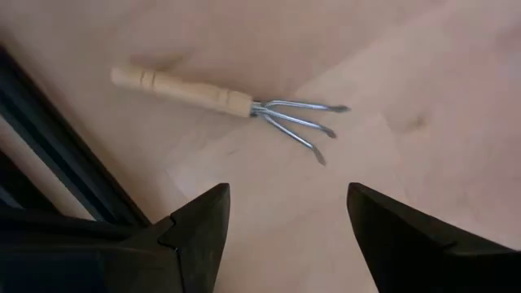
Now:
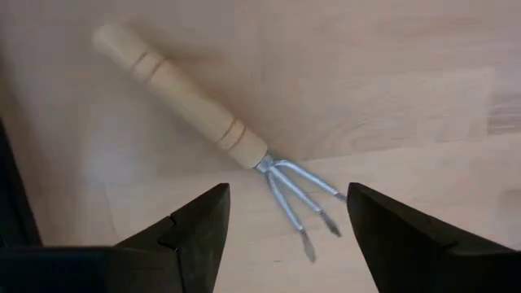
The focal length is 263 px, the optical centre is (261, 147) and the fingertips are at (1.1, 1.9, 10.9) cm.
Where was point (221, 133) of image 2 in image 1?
[213, 101]
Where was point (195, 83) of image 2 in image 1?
[181, 78]
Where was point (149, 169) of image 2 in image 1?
[185, 145]
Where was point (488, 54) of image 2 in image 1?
out of view
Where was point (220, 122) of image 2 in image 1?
[209, 94]
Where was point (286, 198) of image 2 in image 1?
[290, 127]
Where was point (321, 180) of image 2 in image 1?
[311, 103]
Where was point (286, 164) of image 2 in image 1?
[275, 103]
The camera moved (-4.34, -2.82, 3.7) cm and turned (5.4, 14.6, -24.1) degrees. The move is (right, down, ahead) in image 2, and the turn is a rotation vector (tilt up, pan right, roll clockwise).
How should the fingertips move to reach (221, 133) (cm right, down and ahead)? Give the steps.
Match in image 1: (213, 101)
Lens distortion: small
Without the rotation = (213, 101) rotated by (-5.4, -14.6, 24.1) degrees = (162, 92)
Shift in x = 162 - 221 = -59 px
Pixels from centre = 162 - 261 = -99 px
Depth = (focal length · move right - pixels from centre · move ahead) / shift = (263 · (-4.34) - (-99) · 3.7) / (-59) = (-1141.42 - (-366.3)) / (-59) = -775.12 / (-59) = 13.1 cm
Right of the camera = (x - centre x) · depth / focal length = (221 - 261) · 13.1 / 263 = -2.0 cm
Down from the camera = (y - centre y) · depth / focal length = (133 - 147) · 13.1 / 263 = -0.7 cm
From the fingertips = (right, down, depth) - fingertips = (-2.0, -0.7, 13.1) - (1.1, 1.9, 10.9) = (-3.1, -2.6, 2.2) cm
Between the fingers? no
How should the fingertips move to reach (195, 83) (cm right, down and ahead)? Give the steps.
Match in image 1: (181, 78)
Lens distortion: small
Without the rotation = (181, 78) rotated by (-5.4, -14.6, 24.1) degrees = (140, 55)
Shift in x = 140 - 195 = -55 px
Pixels from centre = 140 - 261 = -121 px
Depth = (focal length · move right - pixels from centre · move ahead) / shift = (263 · (-4.34) - (-121) · 3.7) / (-55) = (-1141.42 - (-447.7)) / (-55) = -693.72 / (-55) = 12.6 cm
Right of the camera = (x - centre x) · depth / focal length = (195 - 261) · 12.6 / 263 = -3.2 cm
Down from the camera = (y - centre y) · depth / focal length = (83 - 147) · 12.6 / 263 = -3.1 cm
From the fingertips = (right, down, depth) - fingertips = (-3.2, -3.1, 12.6) - (1.1, 1.9, 10.9) = (-4.3, -5.0, 1.7) cm
Between the fingers? no
